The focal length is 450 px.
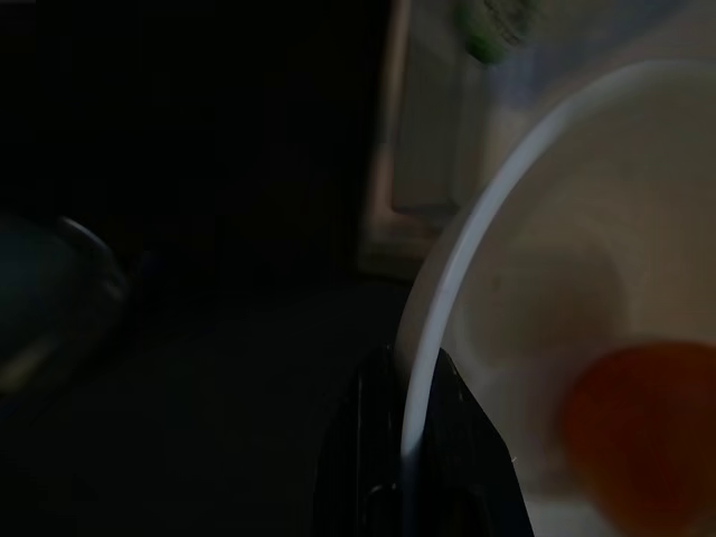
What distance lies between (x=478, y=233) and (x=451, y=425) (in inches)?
1.20

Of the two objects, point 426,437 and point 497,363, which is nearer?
point 426,437

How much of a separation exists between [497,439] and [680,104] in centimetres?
8.4

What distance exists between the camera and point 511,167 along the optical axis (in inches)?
2.92

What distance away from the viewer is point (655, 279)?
0.488 ft

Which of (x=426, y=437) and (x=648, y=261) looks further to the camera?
(x=648, y=261)

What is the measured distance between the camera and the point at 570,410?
144mm

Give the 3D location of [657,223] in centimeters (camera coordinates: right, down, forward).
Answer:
(9.3, -1.4, 14.0)

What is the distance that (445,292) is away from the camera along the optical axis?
0.074 meters

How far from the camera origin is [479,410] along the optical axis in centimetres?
7.4

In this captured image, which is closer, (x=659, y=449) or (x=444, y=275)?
(x=444, y=275)

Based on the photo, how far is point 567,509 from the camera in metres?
0.135

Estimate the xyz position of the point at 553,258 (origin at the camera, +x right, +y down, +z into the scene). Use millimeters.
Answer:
(59, -2, 139)

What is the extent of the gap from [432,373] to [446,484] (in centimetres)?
1.7

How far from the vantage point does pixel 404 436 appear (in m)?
0.071

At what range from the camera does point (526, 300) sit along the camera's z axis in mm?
144

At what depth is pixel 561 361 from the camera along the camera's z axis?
151mm

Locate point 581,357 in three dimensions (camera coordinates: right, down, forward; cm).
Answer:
(7.6, 3.1, 15.4)

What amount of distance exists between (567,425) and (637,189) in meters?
0.076

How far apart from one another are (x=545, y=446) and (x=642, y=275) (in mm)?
65

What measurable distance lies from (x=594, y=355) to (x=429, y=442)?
110 millimetres
